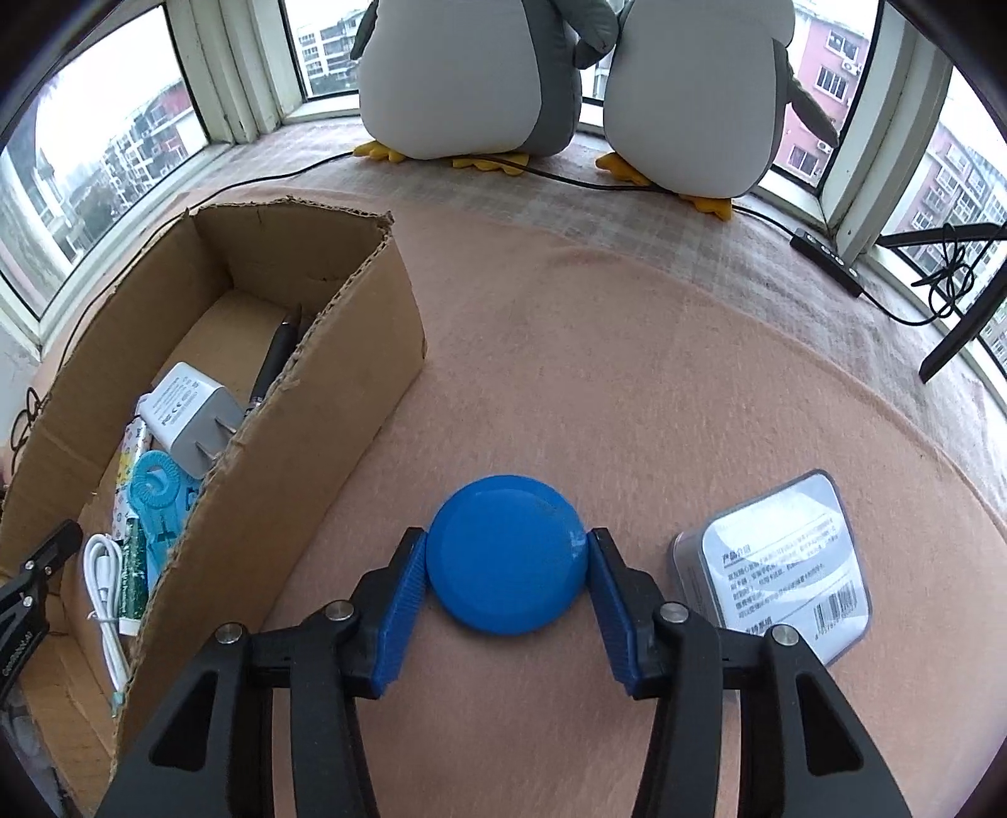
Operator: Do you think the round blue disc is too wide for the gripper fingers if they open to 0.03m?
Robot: yep
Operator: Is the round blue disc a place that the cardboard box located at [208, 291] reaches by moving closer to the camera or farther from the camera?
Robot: closer
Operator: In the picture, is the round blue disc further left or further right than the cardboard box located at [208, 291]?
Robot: right
